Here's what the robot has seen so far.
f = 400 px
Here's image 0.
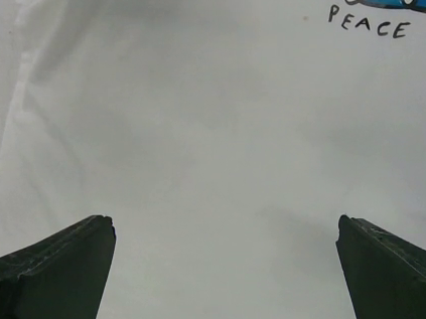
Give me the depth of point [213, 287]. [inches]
11.9 in

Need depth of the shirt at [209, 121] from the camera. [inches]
11.6 in

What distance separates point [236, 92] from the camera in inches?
11.0 in

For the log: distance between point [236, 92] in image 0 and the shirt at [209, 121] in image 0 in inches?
1.2 in

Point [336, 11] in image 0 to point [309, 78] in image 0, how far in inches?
1.7 in

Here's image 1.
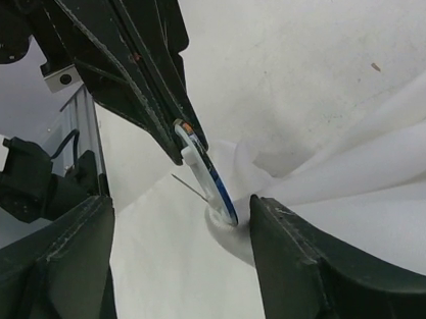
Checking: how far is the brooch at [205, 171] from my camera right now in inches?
5.3 in

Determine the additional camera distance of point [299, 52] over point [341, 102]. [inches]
2.3 in

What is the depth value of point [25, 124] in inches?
31.0 in

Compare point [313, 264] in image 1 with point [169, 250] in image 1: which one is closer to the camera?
Point [313, 264] in image 1

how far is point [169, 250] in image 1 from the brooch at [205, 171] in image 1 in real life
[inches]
12.3 in

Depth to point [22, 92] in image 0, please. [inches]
16.6 in

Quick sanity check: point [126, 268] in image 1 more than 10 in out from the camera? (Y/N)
Y

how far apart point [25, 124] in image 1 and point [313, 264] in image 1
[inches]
32.1 in

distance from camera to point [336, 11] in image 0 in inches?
9.3 in

